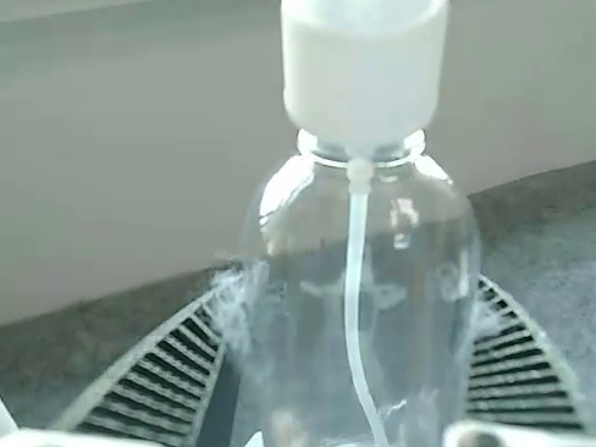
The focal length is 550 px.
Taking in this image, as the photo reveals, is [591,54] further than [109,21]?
Yes

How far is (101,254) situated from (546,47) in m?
0.467

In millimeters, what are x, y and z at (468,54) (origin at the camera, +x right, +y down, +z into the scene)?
(161, -160, 519)

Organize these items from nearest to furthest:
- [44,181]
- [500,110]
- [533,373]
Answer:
[533,373] < [44,181] < [500,110]

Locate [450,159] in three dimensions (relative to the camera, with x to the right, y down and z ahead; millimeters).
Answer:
(154, -65, 558)

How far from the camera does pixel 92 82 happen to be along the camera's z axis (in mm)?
418

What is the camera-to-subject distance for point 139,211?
0.470 metres

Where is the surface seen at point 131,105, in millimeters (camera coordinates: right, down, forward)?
(-133, -94, 434)

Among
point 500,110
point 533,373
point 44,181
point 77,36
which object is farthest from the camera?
point 500,110

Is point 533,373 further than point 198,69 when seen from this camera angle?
No

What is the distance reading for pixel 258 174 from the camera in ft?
1.616

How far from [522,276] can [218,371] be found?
1.279 feet

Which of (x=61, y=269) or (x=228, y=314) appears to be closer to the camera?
(x=228, y=314)

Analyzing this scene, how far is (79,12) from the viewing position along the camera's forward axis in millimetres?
394

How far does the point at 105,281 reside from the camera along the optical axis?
48.4 cm

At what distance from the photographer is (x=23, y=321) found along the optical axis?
0.472 meters

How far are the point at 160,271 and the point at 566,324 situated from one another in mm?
328

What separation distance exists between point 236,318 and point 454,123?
48.0 centimetres

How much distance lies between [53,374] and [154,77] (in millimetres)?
237

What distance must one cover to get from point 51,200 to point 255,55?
20.4cm

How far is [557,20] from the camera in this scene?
537 mm

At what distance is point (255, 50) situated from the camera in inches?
17.70

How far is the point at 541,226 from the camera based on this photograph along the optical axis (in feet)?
1.663
